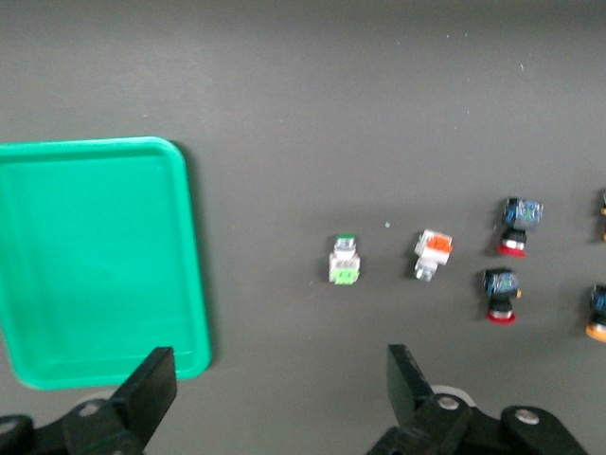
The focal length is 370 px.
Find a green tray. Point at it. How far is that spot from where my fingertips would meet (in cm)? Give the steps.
Where the fingertips would meet: at (282, 370), depth ~ 16.4 cm
Green tray: at (101, 286), depth ~ 50.3 cm
Forward = object depth - fingertip depth = 50.3 - 16.4 = 33.9 cm
Right of the fingertips ~ -27.1 cm
Down from the fingertips ~ 1.4 cm
Straight-line distance = sqrt(forward**2 + right**2 + down**2) = sqrt(33.9**2 + (-27.1)**2 + 1.4**2) = 43.4 cm
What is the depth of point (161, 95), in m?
0.447
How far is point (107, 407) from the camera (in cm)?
10.8
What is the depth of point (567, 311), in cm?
55.5
